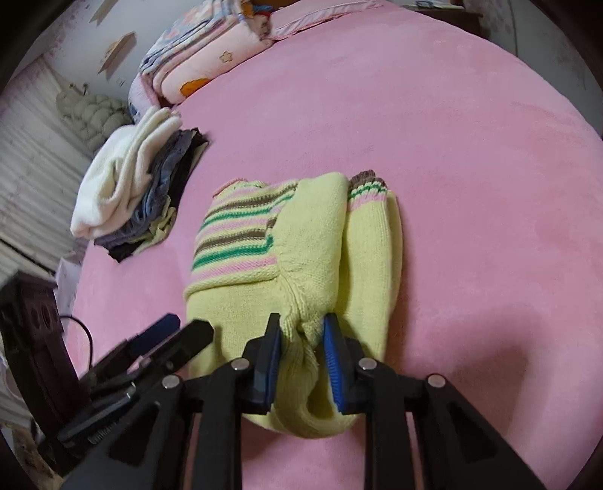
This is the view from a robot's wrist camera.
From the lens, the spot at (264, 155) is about 29.5 centimeters away.
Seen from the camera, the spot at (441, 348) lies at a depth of 11.8 centimeters.
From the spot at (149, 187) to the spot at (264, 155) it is 21.4 centimeters.
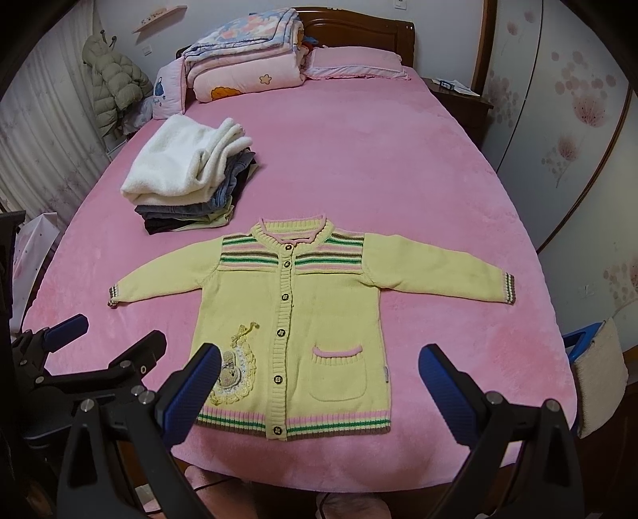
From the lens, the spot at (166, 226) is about 52.9 centimeters away.
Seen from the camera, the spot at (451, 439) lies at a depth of 26.3 centimeters.
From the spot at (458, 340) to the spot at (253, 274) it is 37.6 centimeters.
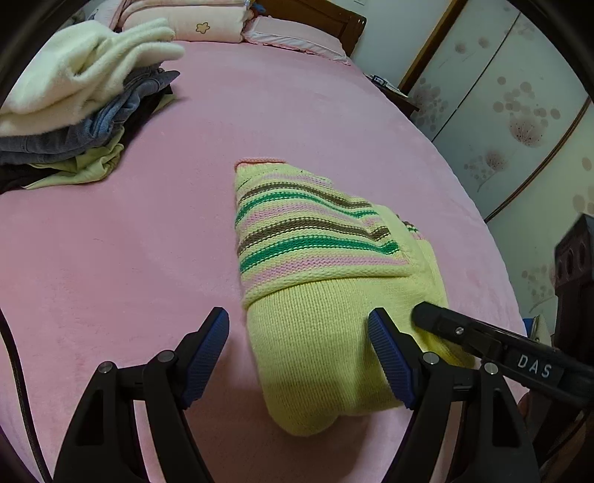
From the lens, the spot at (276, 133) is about 30.0 centimeters away.
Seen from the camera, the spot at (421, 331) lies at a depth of 13.3 centimeters.
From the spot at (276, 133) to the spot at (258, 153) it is 6.6 centimeters.
